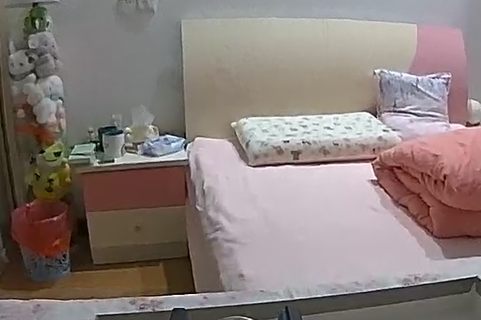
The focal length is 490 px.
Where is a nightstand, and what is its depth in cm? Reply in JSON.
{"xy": [134, 198], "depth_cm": 200.7}
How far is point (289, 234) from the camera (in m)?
1.32
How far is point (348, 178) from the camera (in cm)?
174.2
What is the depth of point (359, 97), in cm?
229.9
